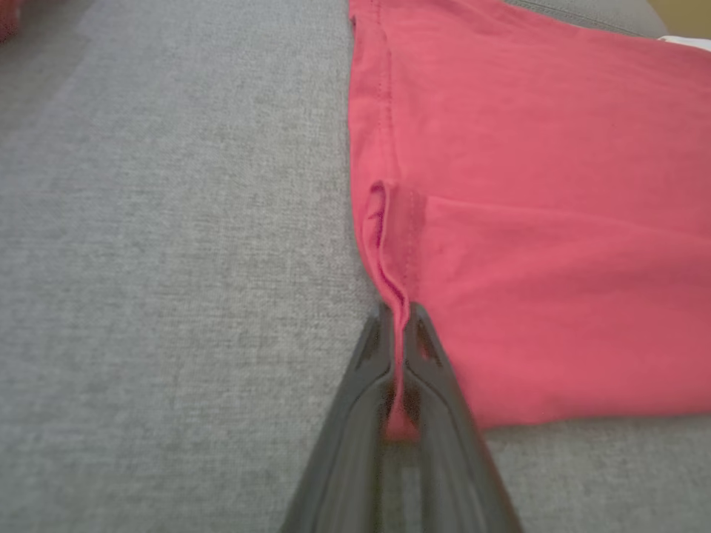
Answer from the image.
Could you tell me how far apart the spot at pixel x=640, y=381 and the spot at pixel x=563, y=147 really are?
A) 4.9cm B) 10.2cm
-> B
The spot at pixel x=563, y=147: how much farther than the spot at pixel x=25, y=224?
A) 6.2cm B) 2.9cm C) 4.2cm D) 9.2cm
-> C
Looking at this photo, would you say the spot at pixel x=495, y=157 is nearer to the camera than the spot at pixel x=640, y=381?
A) Yes B) No
-> B
